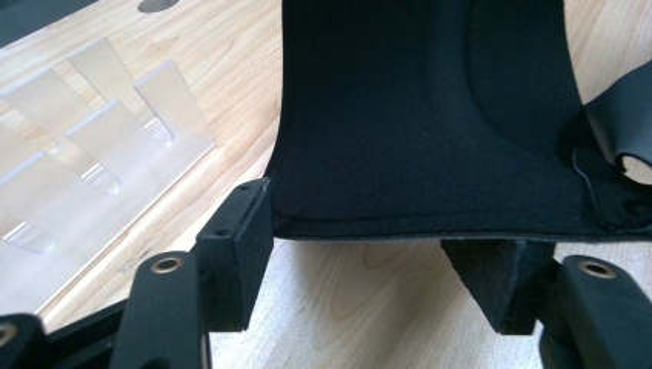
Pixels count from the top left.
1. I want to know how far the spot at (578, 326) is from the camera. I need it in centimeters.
6.0cm
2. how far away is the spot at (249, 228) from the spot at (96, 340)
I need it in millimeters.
39mm
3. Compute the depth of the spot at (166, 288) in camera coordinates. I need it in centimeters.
6.4cm
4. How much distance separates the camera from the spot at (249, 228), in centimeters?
8.7cm
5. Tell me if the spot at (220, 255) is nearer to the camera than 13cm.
yes
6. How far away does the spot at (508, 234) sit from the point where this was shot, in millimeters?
81mm
